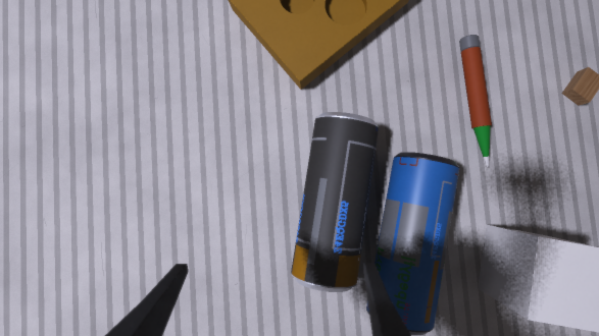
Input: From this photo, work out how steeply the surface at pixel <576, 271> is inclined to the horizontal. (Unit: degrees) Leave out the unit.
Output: 0
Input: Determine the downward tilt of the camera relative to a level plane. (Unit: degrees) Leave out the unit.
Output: 87
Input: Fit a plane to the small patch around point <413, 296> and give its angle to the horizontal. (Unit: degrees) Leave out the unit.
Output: 1
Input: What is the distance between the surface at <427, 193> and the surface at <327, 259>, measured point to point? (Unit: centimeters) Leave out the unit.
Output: 9
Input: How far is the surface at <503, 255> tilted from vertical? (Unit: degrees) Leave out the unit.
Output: 0
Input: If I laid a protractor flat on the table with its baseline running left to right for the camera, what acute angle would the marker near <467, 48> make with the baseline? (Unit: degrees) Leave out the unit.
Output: 84
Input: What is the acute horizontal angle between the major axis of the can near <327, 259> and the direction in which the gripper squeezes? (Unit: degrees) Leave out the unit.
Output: 81
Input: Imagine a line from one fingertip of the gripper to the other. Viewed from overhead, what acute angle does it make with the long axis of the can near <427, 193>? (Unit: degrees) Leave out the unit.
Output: 79
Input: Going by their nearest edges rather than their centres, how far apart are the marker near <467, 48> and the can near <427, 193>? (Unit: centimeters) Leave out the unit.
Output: 4
